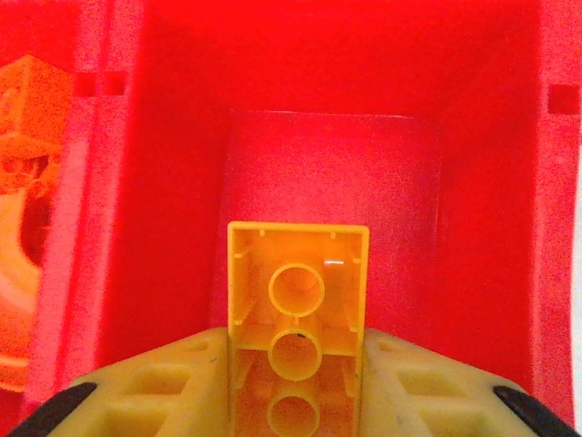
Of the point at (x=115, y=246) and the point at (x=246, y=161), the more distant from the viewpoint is the point at (x=246, y=161).
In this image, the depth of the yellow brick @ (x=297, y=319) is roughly 9 centimetres.
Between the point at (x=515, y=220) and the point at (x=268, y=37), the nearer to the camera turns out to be the point at (x=515, y=220).
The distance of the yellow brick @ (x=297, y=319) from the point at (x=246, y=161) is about 9 centimetres.
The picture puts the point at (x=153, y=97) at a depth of 10 centimetres.
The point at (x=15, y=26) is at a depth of 12 centimetres.
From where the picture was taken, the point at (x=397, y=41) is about 11 centimetres away.
